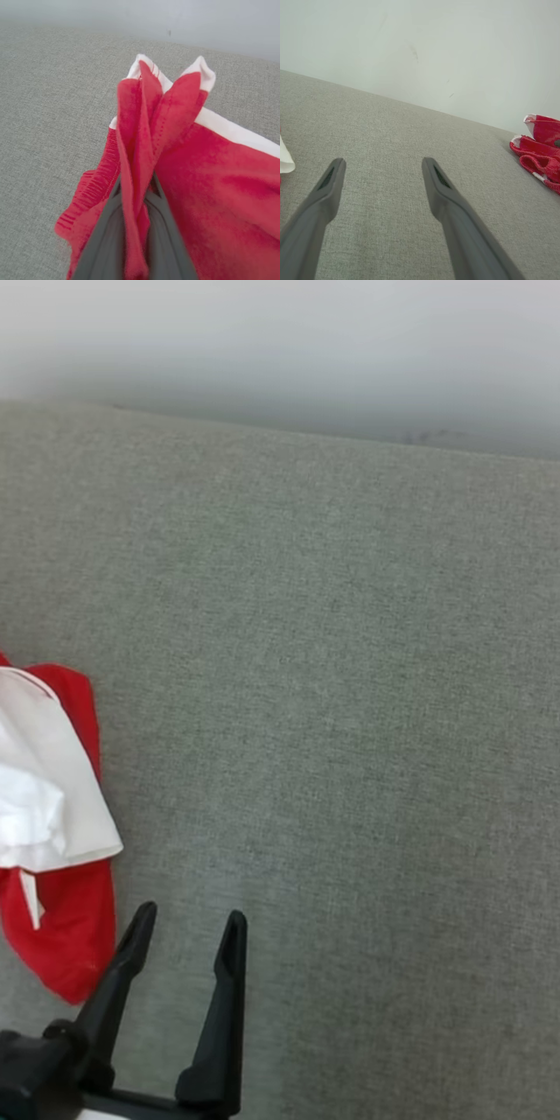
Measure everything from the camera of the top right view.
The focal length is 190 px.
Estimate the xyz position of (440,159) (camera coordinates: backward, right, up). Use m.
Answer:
(-0.272, 0.027, -0.026)

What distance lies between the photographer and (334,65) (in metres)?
0.501

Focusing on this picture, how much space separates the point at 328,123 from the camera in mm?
238

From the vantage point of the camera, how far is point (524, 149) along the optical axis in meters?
0.368

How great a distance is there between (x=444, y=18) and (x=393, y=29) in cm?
13.1

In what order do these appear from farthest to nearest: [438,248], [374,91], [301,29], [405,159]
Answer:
[374,91]
[301,29]
[405,159]
[438,248]

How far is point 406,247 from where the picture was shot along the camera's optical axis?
16.2 cm

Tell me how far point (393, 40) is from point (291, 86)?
313 millimetres

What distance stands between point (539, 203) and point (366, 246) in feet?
0.806

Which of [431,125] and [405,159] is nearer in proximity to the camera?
[405,159]

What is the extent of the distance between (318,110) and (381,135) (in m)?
0.100

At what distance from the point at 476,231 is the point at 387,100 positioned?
13.26 inches

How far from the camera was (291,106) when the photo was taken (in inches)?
9.37

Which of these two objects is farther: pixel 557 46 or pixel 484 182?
pixel 557 46

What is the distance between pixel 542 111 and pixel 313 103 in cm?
74.4

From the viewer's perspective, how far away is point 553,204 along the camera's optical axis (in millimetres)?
305

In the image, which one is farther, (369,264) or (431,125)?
(431,125)

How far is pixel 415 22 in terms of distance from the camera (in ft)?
1.600

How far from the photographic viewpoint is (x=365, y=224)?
0.522ft

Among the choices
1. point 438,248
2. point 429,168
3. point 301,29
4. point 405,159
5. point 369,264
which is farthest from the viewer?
point 301,29

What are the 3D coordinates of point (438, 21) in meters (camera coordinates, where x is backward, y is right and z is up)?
(-0.500, 0.048, 0.305)

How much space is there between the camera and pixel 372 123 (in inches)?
10.99

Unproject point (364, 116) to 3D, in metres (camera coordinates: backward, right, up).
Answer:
(-0.288, -0.085, 0.037)
